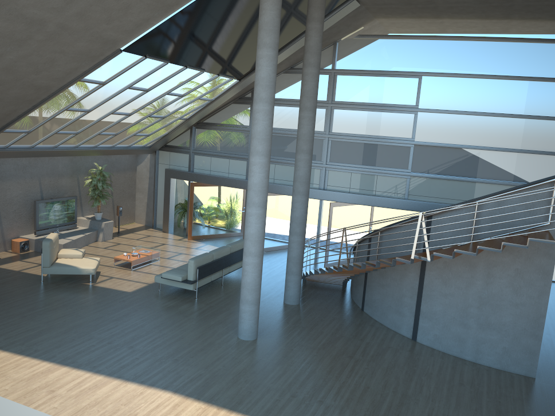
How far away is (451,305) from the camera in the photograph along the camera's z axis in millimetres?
9513

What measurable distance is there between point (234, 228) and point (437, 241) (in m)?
9.78

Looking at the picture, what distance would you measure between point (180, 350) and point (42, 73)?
5783mm

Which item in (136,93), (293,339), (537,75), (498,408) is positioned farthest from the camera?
(537,75)

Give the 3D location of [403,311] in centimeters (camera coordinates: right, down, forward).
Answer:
(256, 211, 1032)

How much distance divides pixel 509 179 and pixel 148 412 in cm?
1103

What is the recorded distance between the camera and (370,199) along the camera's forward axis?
14451 millimetres

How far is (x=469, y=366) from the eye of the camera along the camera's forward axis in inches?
360

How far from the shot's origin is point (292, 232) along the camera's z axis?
37.5ft

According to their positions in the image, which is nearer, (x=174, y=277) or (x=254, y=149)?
(x=254, y=149)

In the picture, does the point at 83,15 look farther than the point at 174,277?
No

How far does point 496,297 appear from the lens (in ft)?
29.6

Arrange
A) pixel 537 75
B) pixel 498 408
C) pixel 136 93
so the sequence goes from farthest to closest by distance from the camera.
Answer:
pixel 537 75
pixel 136 93
pixel 498 408

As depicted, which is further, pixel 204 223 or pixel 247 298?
pixel 204 223

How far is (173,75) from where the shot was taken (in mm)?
12069

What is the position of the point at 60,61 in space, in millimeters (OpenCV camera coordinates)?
(-4016, -2719, 9428)

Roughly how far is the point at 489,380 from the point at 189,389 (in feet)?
16.6

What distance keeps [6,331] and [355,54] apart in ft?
36.2

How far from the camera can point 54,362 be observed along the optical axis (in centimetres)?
812

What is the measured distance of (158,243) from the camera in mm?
16451

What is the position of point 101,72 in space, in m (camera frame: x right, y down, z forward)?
(-3.62, -2.78, 10.47)

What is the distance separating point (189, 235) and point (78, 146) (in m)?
4.66

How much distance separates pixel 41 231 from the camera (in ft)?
48.5
